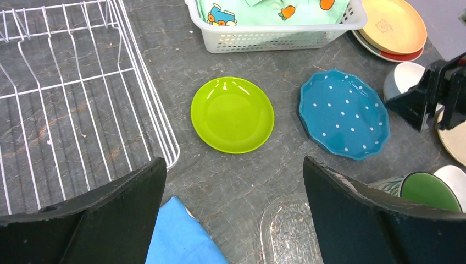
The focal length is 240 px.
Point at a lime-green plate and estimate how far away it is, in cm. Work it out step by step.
Location: (232, 109)
Edges: (191, 103), (273, 127)
Size in pixels = √((273 - 191)² + (127 - 103)²) = 85 px
True size ≈ 15.0 cm
Distance = focal length · true size / size in pixels = 240 · 15.0 / 85 = 42.4 cm
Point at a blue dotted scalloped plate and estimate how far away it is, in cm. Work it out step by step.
Location: (343, 114)
Edges: (304, 84), (383, 145)
Size in pixels = √((383 - 304)² + (145 - 84)²) = 100 px
True size ≈ 19.3 cm
Distance = focal length · true size / size in pixels = 240 · 19.3 / 100 = 46.3 cm
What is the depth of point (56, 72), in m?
0.405
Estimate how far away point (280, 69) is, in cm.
50.5
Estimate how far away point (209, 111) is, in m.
0.426
